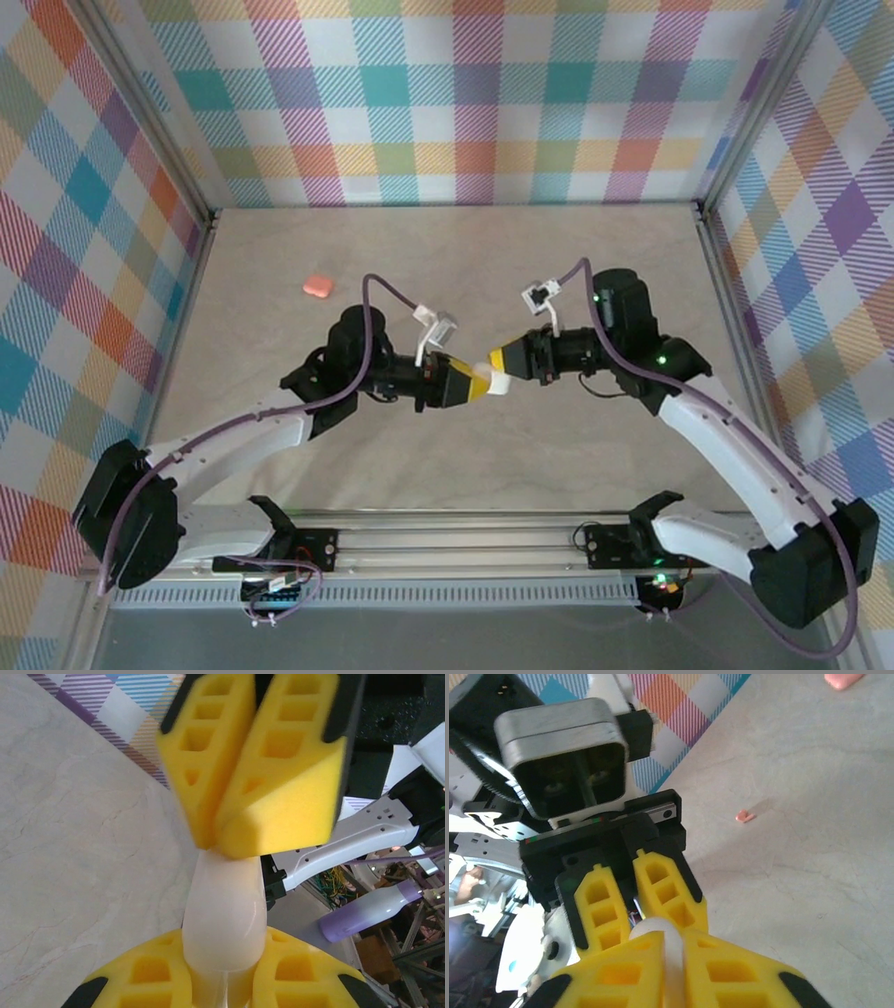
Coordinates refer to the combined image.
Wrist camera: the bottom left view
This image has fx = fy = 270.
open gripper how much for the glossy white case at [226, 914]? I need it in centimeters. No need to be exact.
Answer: 2
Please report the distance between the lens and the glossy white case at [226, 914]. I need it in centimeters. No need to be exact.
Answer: 6
